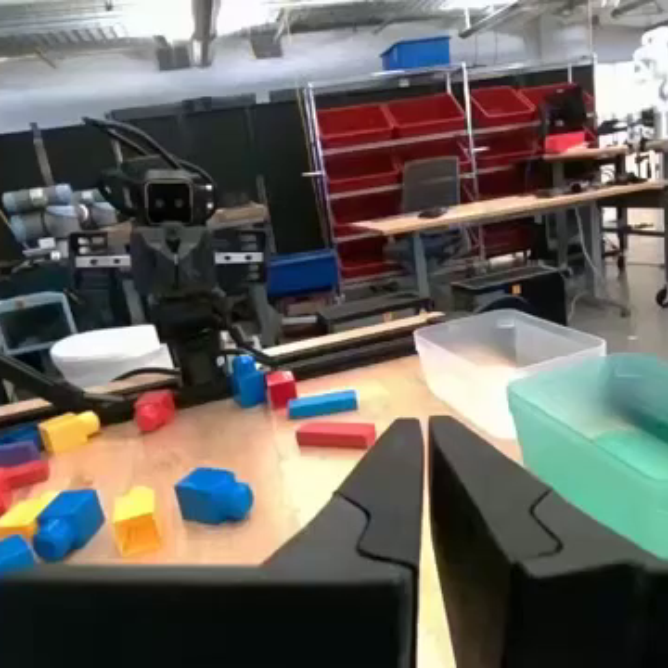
Query: Tell me the end-effector-frame translation to the yellow block at 134,526.
a: right by 18.1 cm, down by 23.0 cm, forward by 27.0 cm
b: left by 18.1 cm, down by 23.0 cm, forward by 27.0 cm
c: left by 18.1 cm, up by 23.0 cm, forward by 27.0 cm
d: right by 18.1 cm, up by 23.0 cm, forward by 27.0 cm
Result: b
